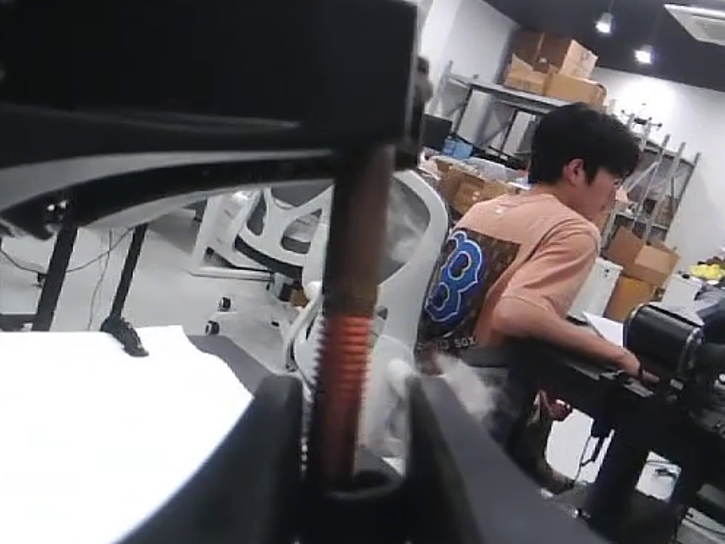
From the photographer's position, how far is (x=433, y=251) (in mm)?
1533

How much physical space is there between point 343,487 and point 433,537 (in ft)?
0.059

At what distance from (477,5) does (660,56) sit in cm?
182.6

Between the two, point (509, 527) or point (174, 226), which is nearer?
point (509, 527)

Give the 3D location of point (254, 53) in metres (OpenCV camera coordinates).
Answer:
(-0.015, -0.030, 0.098)

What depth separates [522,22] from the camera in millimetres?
7426

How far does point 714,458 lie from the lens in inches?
48.54

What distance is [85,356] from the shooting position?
0.719 meters

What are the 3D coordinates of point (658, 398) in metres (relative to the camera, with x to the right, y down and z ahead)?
(0.522, 0.222, 1.296)

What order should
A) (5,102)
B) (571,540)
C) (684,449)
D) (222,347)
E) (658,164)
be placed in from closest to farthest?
(571,540), (5,102), (222,347), (684,449), (658,164)

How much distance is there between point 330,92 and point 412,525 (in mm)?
66

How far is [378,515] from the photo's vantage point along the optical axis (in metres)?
0.109

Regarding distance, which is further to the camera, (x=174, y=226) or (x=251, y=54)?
(x=174, y=226)

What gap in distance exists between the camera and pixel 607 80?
7210 mm

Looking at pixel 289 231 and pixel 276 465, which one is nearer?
pixel 276 465

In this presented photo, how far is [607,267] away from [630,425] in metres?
5.311

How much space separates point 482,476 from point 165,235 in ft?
14.452

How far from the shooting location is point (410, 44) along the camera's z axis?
0.102 metres

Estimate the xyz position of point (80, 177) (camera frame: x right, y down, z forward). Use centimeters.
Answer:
(-4.1, -1.4, 10.4)

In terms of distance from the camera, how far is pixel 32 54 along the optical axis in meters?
0.096

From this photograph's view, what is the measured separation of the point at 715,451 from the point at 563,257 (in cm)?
50.2

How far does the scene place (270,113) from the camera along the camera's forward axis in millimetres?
99

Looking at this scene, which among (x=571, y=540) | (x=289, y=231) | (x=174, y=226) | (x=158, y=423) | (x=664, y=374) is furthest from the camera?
(x=174, y=226)
